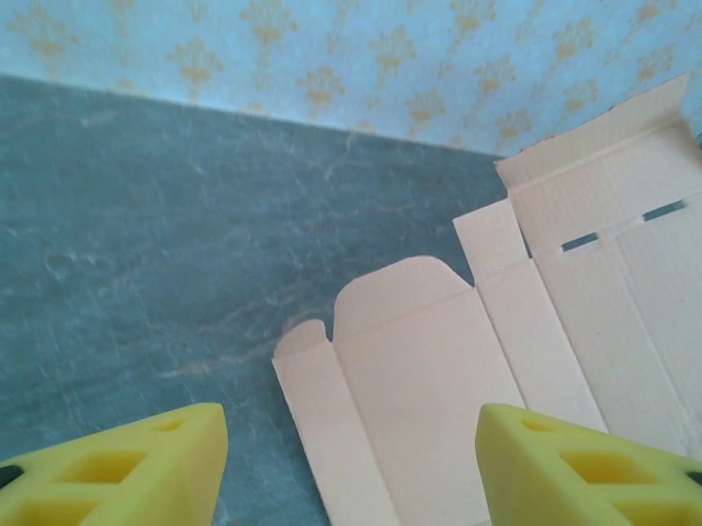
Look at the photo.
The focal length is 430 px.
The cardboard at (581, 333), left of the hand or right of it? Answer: right
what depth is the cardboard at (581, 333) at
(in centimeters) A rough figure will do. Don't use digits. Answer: twenty-six centimetres
